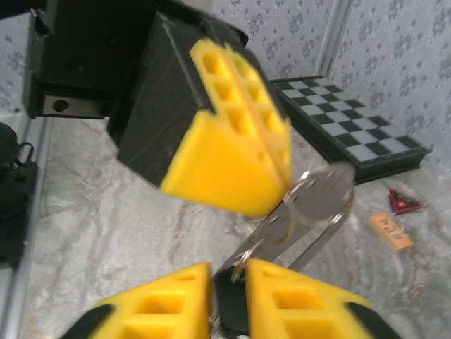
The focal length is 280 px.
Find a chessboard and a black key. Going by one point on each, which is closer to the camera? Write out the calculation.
Chessboard: pixel (342, 127), depth ≈ 56.2 cm
Black key: pixel (230, 293), depth ≈ 10.0 cm
Compare the depths: 10.0 < 56.2
Closer to the camera: black key
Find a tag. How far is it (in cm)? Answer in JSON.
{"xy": [402, 203], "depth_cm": 45.8}
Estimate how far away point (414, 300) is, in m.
0.340
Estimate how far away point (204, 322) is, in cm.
7.2
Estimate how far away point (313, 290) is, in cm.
7.0
